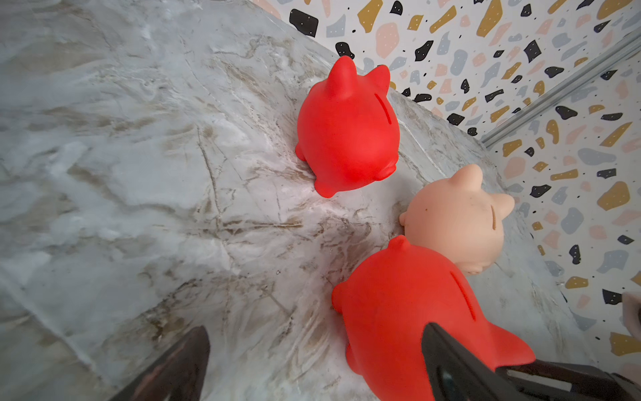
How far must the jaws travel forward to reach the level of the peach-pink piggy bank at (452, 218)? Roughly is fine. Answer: Around 6 in
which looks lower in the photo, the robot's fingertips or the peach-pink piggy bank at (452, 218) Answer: The robot's fingertips
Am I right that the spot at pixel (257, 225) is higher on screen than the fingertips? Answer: Yes
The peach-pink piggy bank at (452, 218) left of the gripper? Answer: No
